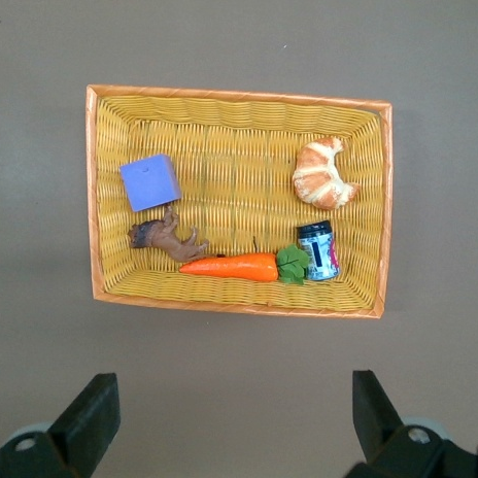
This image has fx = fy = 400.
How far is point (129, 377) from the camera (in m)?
0.602
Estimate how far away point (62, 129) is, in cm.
57.6
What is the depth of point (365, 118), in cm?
52.6
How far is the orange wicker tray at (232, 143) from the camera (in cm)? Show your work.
Real span ≈ 39.4 cm
Opposite edges: (88, 194), (391, 210)
Span in the image = √((391 − 88)² + (210 − 194)²) = 303 px
Depth = focal length × real span / span in the image = 400 × 39.4 / 303 = 52.0 cm
